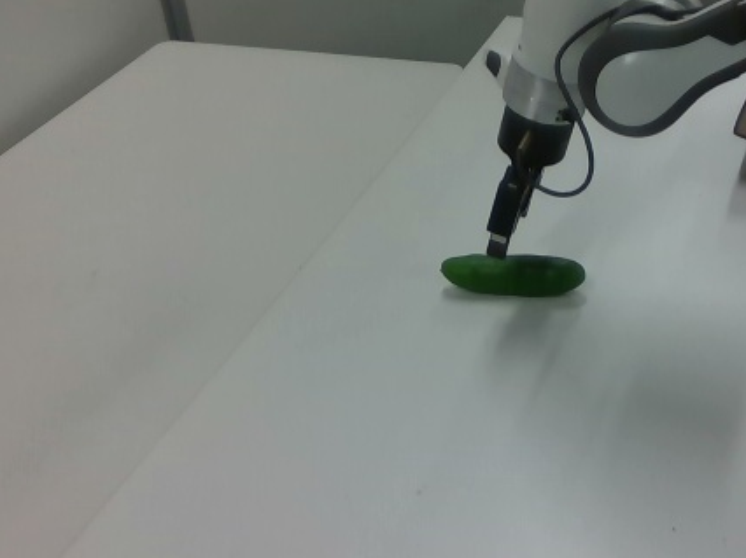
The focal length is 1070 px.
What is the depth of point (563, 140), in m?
1.093
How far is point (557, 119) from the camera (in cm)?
106.1
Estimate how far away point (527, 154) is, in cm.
109.5
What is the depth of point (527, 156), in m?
1.096
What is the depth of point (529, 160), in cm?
109.8
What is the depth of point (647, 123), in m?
0.937
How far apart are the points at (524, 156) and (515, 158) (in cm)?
1.0
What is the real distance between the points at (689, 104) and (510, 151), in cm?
22.8
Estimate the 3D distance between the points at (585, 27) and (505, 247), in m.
0.262
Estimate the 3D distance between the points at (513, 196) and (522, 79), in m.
0.119
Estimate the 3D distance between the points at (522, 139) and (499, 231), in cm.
9.9
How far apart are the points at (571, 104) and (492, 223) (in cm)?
14.8
